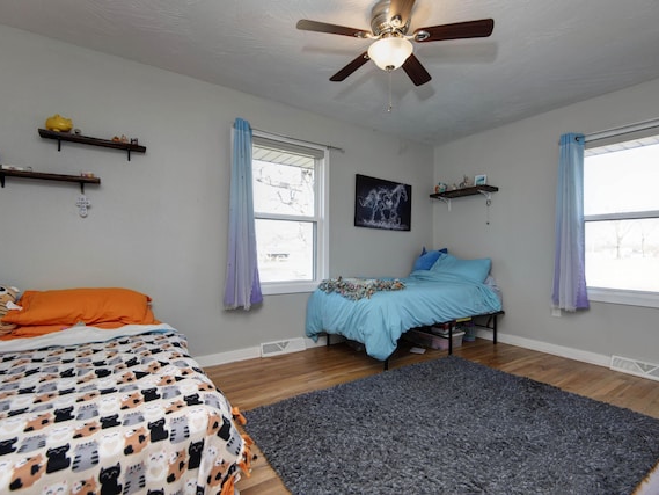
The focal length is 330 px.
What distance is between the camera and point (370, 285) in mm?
3101

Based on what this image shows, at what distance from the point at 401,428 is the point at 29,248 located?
280 centimetres

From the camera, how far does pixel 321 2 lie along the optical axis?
6.57ft

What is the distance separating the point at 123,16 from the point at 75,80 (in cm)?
71

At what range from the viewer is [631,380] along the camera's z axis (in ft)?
8.62

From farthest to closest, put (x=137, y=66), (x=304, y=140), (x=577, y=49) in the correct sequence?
(x=304, y=140) > (x=137, y=66) > (x=577, y=49)

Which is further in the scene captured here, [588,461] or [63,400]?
[588,461]

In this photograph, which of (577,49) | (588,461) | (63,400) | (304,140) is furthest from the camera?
(304,140)

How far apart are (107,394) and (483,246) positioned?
13.0 feet

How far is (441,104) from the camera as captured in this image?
3.31 m

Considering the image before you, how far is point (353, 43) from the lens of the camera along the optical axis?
237 cm

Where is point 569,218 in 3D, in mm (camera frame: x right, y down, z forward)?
(2340, -282, 3088)

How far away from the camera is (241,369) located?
9.80ft

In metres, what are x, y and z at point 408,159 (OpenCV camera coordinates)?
(1.08, -1.20, 4.42)

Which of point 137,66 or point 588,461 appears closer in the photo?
point 588,461

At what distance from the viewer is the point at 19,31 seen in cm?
242

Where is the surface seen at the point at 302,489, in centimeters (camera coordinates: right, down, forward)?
(-11, 108, 148)

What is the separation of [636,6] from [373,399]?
2992mm

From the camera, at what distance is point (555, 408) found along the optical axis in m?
2.14

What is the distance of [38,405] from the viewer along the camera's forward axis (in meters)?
1.27

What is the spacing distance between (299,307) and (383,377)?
1.24 meters

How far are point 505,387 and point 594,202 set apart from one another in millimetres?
2102

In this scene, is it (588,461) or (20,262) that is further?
(20,262)
